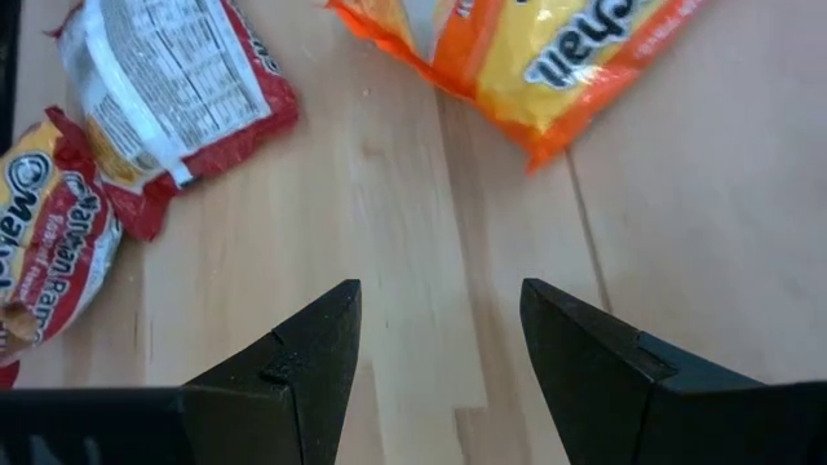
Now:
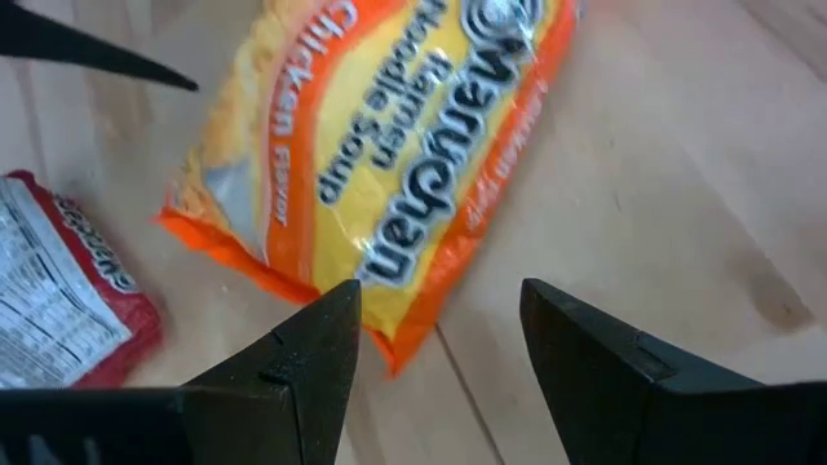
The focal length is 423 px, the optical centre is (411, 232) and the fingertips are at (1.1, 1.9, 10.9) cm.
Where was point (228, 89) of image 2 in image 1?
out of view
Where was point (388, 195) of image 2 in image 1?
[573, 8]
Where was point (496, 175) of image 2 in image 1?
[677, 12]
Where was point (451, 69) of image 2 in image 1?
out of view
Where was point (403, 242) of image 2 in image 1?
[573, 55]
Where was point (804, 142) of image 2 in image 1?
out of view
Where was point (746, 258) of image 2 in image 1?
out of view
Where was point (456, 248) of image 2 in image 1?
[617, 73]
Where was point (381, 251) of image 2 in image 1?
[552, 57]
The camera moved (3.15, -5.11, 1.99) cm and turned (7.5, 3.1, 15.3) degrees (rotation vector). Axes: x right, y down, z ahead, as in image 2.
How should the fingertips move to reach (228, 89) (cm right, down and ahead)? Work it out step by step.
In image 1: out of view, so can't triangulate
Depth by eye: about 13.4 cm
Right of the camera = (x - centre x) * depth / focal length = (228 - 411) * 13.4 / 423 = -5.8 cm
Down from the camera = (y - centre y) * depth / focal length = (89 - 232) * 13.4 / 423 = -4.5 cm
From the fingertips = (right, down, depth) - fingertips = (-5.8, -4.5, 13.4) - (1.1, 1.9, 10.9) = (-6.9, -6.4, 2.5) cm
Would closing now pinch that exact spot? no
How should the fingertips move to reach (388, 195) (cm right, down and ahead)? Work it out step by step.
In image 1: (573, 8)
Lens distortion: small
Corrected for the turn = (573, 8) rotated by (-7.5, -3.1, -15.3) degrees = (486, 48)
Parallax in y = 48 - 195 = -147 px
Pixels from centre = 48 - 232 = -184 px
Depth = (focal length * move down - pixels from centre * move ahead) / parallax = (423 * (-5.11) - (-184) * 1.99) / (-147) = (-2161.53 - (-366.16)) / (-147) = -1795.37 / (-147) = 12.2 cm
Right of the camera = (x - centre x) * depth / focal length = (388 - 411) * 12.2 / 423 = -0.7 cm
Down from the camera = (y - centre y) * depth / focal length = (195 - 232) * 12.2 / 423 = -1.1 cm
From the fingertips = (right, down, depth) - fingertips = (-0.7, -1.1, 12.2) - (1.1, 1.9, 10.9) = (-1.8, -3.0, 1.3) cm
Would closing now pinch that exact spot? no
